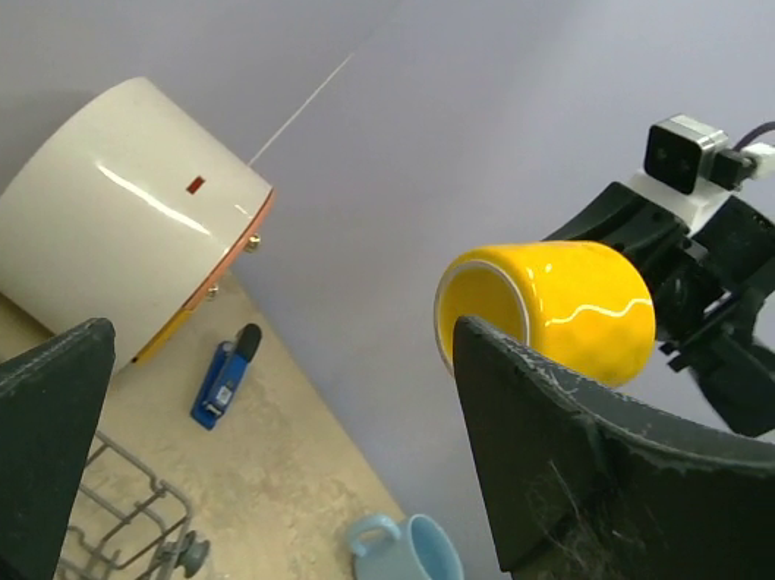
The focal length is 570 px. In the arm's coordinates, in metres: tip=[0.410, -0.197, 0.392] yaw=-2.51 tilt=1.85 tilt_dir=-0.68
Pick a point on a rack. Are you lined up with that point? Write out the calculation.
Rack: at (116, 542)
Going straight down, the gripper lands: below the image
Gap right in the image: about 0.126 m
Gap up in the image: about 0.196 m
Image right, in the arm's axes = (cos(yaw), sin(yaw)) = (cos(-2.51), sin(-2.51)) = (-0.807, -0.590)
Image up, in the arm's axes = (-sin(yaw), cos(yaw)) = (0.590, -0.807)
Move = gap right * image right + gap up * image up = 0.126 * (-0.807, -0.590) + 0.196 * (0.590, -0.807) = (0.014, -0.233) m
Goal = tip + move = (0.410, -0.197) + (0.014, -0.233) = (0.424, -0.430) m
Distance to move = sqrt(0.014^2 + (-0.233)^2) = 0.233 m
Lined up (within 0.02 m)? 0.233 >= 0.02, so no
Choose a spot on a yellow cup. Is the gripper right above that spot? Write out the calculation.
Yellow cup: at (567, 298)
Going straight down, the gripper lands: below the image
Gap right in the image: about 0.144 m
Gap up in the image: about 0.115 m
Image right, in the arm's axes = (cos(yaw), sin(yaw)) = (cos(-2.51), sin(-2.51)) = (-0.807, -0.590)
Image up, in the arm's axes = (-sin(yaw), cos(yaw)) = (0.590, -0.807)
Move = gap right * image right + gap up * image up = 0.144 * (-0.807, -0.590) + 0.115 * (0.590, -0.807) = (-0.048, -0.178) m
Goal = tip + move = (0.410, -0.197) + (-0.048, -0.178) = (0.362, -0.375) m
Distance to move = sqrt((-0.048)^2 + (-0.178)^2) = 0.184 m
Lined up (within 0.02 m)? 0.184 >= 0.02, so no
